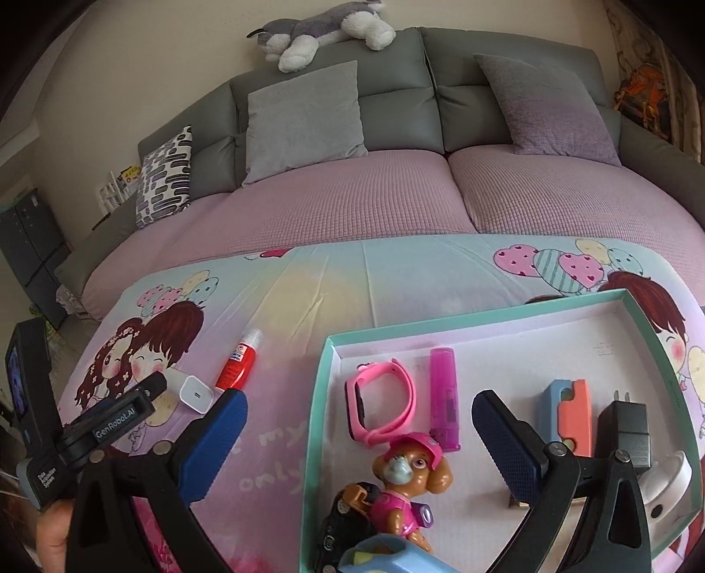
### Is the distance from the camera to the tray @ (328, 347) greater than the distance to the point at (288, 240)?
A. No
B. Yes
A

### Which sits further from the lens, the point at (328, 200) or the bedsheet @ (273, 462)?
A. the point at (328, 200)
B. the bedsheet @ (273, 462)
A

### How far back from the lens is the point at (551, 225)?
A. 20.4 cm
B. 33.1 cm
B

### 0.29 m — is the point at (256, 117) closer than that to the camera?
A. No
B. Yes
A

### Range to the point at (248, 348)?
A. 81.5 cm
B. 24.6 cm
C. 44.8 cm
B

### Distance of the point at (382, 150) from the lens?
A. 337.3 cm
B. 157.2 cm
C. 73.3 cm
C

